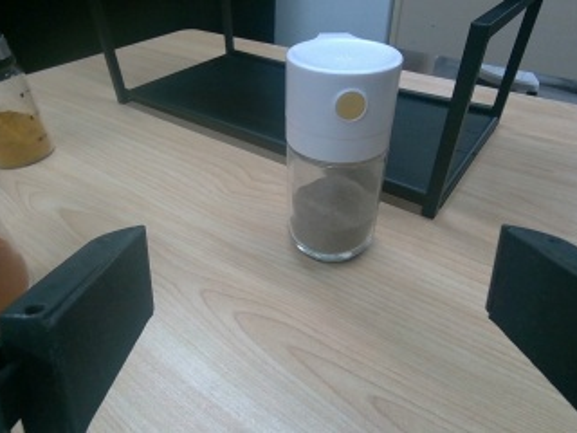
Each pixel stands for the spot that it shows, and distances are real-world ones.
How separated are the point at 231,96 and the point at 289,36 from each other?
1587 mm

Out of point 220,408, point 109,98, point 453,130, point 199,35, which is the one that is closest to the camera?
point 220,408

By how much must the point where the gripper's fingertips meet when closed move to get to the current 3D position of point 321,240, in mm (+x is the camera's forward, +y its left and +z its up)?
(144, -14, -9)

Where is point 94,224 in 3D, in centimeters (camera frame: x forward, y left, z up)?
(30.3, 15.1, -0.6)

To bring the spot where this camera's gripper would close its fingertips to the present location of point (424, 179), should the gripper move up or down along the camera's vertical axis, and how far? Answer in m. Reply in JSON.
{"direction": "up", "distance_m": 0.039}

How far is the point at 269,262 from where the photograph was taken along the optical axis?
272 mm

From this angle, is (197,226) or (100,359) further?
(197,226)

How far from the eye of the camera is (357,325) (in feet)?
0.758

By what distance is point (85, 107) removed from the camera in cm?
49.6

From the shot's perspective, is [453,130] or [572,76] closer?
[453,130]

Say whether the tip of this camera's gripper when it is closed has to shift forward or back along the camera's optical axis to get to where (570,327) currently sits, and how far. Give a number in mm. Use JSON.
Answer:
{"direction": "back", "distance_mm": 38}

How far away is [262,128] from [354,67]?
23.0 cm

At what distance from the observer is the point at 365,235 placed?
26.3cm

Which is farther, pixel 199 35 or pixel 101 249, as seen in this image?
pixel 199 35

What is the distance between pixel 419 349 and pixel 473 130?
277mm

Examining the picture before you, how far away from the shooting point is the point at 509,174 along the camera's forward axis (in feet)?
1.190

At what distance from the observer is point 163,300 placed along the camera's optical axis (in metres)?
0.246

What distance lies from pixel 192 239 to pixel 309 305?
0.344 ft

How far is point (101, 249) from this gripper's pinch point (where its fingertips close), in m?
0.056

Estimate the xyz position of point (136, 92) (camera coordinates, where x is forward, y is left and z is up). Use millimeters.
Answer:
(491, 192, 156)

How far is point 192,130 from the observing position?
0.435 metres

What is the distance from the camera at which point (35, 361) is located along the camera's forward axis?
6.0 cm

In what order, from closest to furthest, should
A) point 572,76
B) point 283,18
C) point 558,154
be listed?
point 558,154, point 572,76, point 283,18

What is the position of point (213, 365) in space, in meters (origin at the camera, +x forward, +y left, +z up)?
(0.211, 0.040, -0.080)

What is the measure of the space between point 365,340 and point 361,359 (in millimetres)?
13

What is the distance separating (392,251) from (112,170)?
0.870ft

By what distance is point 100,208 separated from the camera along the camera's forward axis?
0.321m
